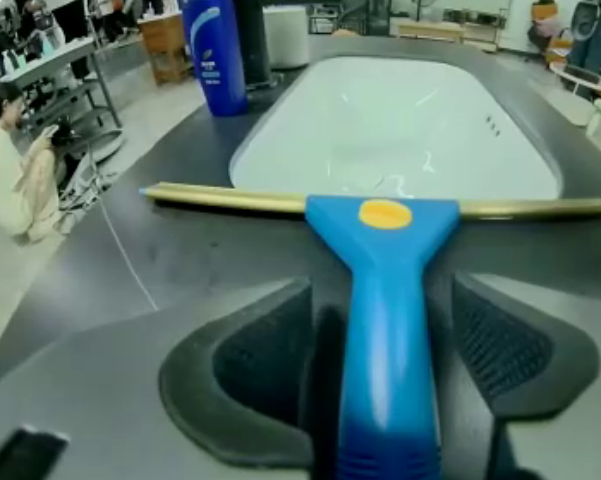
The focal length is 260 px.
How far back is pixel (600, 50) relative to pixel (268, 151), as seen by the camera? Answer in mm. 616mm
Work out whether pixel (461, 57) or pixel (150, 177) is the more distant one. pixel (461, 57)
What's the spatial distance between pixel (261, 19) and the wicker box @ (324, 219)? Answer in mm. no wicker box visible
